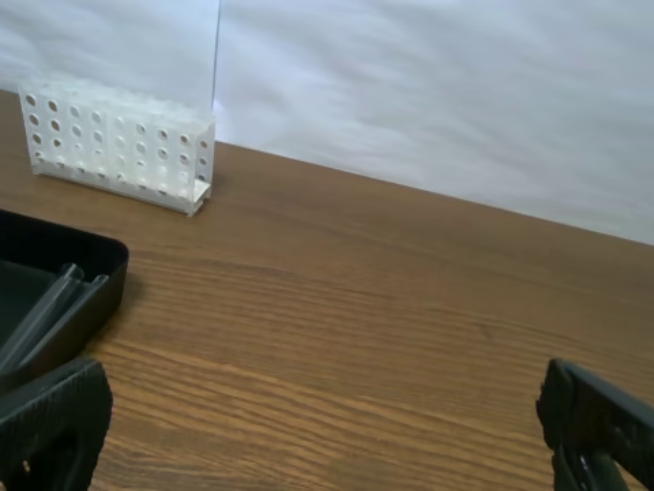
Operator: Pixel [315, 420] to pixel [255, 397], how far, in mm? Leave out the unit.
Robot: 42
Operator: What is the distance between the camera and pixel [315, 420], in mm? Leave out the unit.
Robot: 289
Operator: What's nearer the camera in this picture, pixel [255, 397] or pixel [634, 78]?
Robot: pixel [255, 397]
